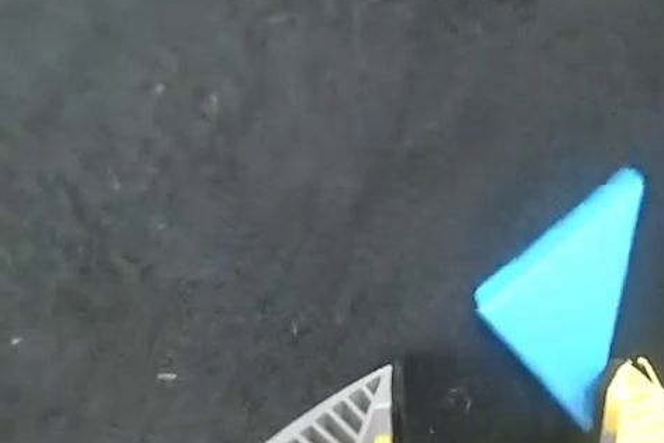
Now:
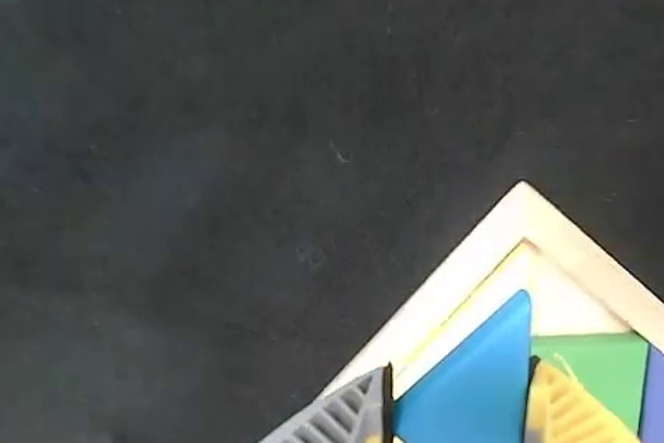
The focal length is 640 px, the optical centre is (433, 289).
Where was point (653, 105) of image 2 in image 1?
out of view
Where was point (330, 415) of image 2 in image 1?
on the gripper
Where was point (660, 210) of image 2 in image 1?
out of view
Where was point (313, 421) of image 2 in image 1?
on the gripper
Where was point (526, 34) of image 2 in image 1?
out of view
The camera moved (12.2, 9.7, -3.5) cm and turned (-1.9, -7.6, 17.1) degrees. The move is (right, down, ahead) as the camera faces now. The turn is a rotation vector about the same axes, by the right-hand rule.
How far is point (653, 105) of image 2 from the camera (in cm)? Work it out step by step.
In image 1: out of view, so can't triangulate
Estimated depth ≈ 17.1 cm
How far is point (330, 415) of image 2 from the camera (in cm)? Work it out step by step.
In image 1: it moves with the camera, so can't triangulate
Estimated depth ≈ 11.2 cm
